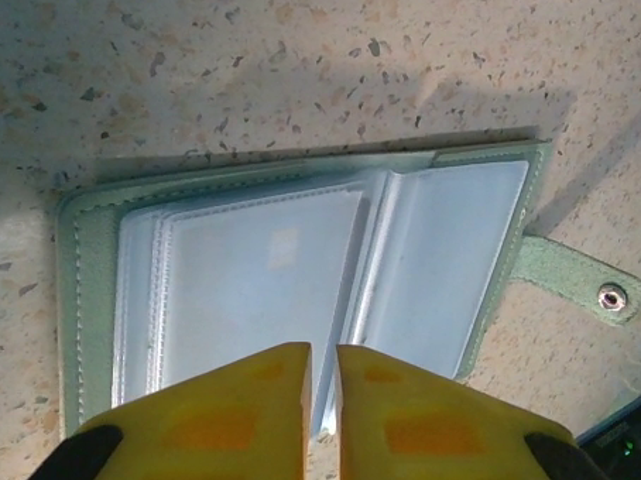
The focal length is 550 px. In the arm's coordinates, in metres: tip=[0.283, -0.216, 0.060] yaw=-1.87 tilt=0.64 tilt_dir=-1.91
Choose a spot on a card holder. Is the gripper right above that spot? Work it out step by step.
Card holder: at (91, 257)
Where the gripper would land: (217, 257)
Error right in the image: about -0.025 m
Error up in the image: about 0.009 m
Image right, in the arm's axes = (cos(yaw), sin(yaw)) = (cos(-1.87), sin(-1.87)) = (-0.295, -0.956)
Image up, in the arm's axes = (-sin(yaw), cos(yaw)) = (0.956, -0.295)
Move = error right * image right + error up * image up = -0.025 * (-0.295, -0.956) + 0.009 * (0.956, -0.295) = (0.016, 0.021) m
Goal = tip + move = (0.283, -0.216) + (0.016, 0.021) = (0.299, -0.195) m
Distance to move = sqrt(0.016^2 + 0.021^2) = 0.026 m
Lined up (within 0.02 m)? 0.026 >= 0.02, so no
